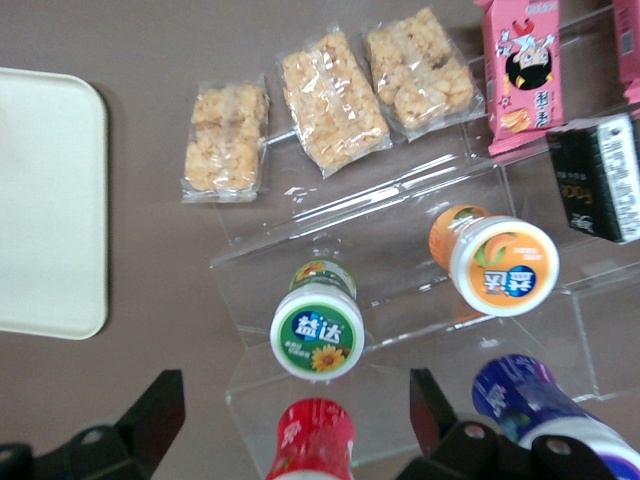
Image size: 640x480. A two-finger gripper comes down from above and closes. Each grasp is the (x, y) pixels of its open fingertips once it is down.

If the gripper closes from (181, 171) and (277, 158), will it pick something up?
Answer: Yes

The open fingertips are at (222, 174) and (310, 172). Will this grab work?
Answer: No

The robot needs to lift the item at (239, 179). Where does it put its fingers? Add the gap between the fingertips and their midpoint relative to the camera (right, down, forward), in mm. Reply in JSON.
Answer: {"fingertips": [[183, 138], [278, 141]], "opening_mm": 87, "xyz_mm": [-84, -90, 344]}

